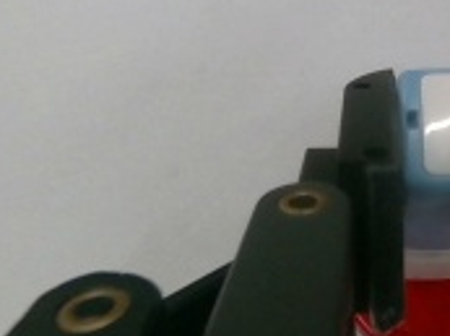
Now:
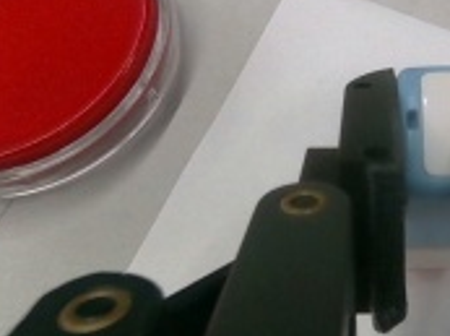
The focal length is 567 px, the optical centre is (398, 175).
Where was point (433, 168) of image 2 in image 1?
moved
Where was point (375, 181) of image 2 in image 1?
on the gripper
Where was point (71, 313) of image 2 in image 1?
on the gripper
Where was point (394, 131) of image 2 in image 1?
on the gripper
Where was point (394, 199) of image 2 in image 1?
on the gripper
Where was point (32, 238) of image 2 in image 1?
out of view
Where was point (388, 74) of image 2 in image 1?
on the gripper
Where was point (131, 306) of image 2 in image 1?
on the gripper
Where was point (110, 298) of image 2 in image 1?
on the gripper
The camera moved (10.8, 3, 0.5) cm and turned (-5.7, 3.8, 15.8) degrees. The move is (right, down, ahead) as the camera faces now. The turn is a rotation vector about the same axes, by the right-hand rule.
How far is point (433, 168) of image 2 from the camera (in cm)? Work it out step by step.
In image 1: it moved, so can't triangulate
Depth by eye ≈ 9.9 cm
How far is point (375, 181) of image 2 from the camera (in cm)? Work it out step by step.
In image 1: it moves with the camera, so can't triangulate
Depth by eye ≈ 8.5 cm
